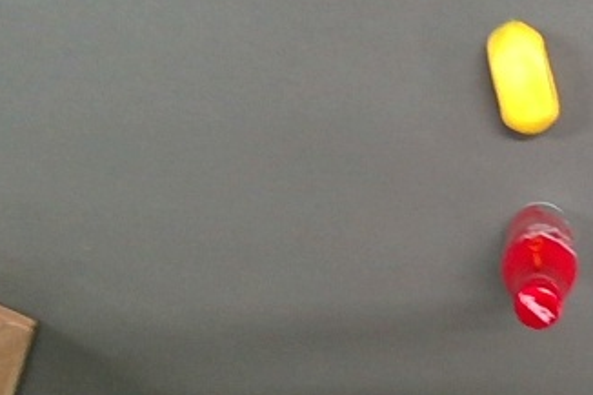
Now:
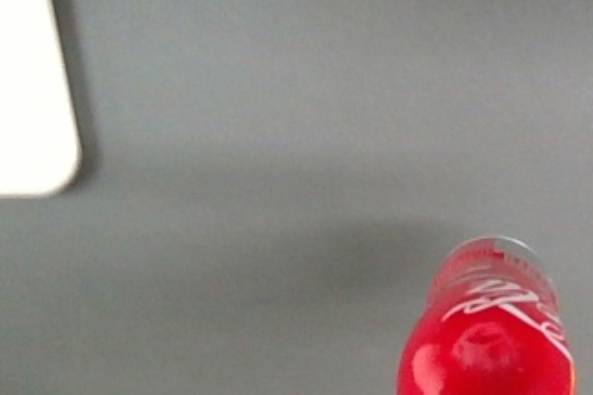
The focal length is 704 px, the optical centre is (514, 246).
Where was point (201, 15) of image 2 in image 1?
out of view
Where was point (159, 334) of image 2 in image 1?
[19, 117]
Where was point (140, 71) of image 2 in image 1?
out of view
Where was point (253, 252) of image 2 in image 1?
[93, 24]
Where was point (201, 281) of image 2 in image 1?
[50, 59]
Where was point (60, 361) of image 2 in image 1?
out of view
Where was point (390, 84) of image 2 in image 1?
out of view
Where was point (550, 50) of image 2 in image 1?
out of view
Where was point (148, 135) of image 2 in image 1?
out of view
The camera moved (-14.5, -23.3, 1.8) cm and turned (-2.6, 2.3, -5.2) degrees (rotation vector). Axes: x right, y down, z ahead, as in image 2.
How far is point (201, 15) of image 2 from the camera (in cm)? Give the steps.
In image 1: out of view, so can't triangulate
Estimated depth ≈ 45.6 cm
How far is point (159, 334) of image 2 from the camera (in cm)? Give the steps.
In image 1: (19, 117)
Lens distortion: too large to triangulate
Estimated depth ≈ 52.3 cm
